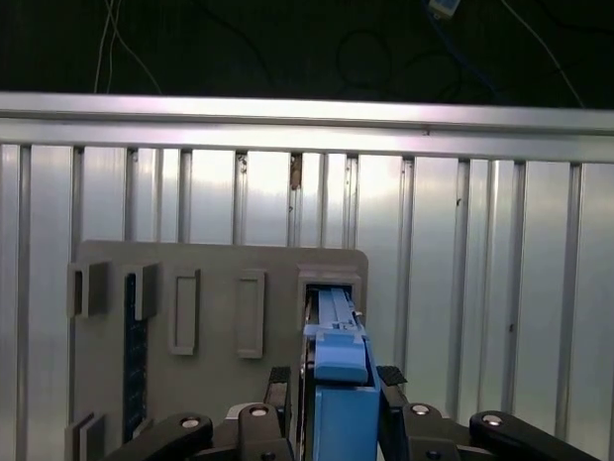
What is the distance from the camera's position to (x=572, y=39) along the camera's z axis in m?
1.073

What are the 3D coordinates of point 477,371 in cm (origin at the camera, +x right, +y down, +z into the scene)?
(12.4, 10.2, 28.2)

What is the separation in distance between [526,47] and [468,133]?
1032 millimetres

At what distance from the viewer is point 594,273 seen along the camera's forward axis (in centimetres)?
27.8

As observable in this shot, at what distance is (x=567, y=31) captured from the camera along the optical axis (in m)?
1.073

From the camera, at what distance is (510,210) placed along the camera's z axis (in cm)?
28.0

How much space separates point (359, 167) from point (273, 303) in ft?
0.376

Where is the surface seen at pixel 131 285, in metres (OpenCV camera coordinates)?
(-0.115, 0.036, 0.256)

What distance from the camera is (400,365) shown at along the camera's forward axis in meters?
0.283

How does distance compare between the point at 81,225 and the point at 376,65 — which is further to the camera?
the point at 376,65

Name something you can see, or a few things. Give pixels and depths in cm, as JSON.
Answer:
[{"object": "ribbed tabletop", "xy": [507, 288], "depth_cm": 28.1}, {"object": "disk", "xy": [341, 387], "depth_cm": 12.6}, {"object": "fixture", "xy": [217, 258], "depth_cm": 27.6}]

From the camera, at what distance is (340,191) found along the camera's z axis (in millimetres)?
283

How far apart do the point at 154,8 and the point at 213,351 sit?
1153 mm

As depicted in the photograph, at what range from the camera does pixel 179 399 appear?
0.915ft

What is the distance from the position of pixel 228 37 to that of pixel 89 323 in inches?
40.16

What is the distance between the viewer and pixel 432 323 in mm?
282

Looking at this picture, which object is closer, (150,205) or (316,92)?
(150,205)

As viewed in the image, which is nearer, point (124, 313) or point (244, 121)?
point (124, 313)
